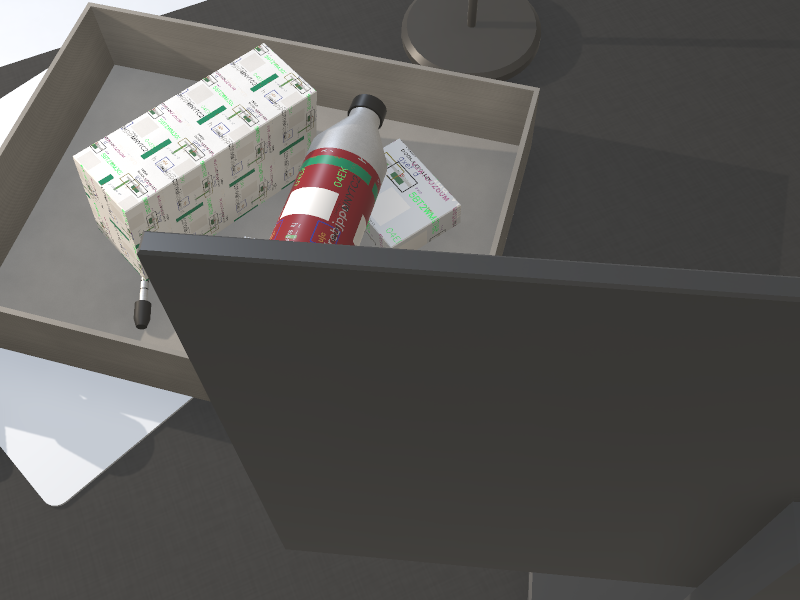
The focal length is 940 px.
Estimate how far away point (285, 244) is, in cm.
26.5
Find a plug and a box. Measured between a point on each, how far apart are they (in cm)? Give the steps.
Plug: at (142, 307), depth ≈ 74.0 cm
Box: at (202, 154), depth ≈ 69.5 cm
Gap across the image ≈ 12.6 cm
Depth gap = 74.0 − 69.5 = 4.5 cm
Total distance = √(gap across the image² + depth gap²) = √(12.6² + 4.5²) = 13.4 cm
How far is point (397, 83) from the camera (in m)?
0.798
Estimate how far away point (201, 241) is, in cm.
26.6
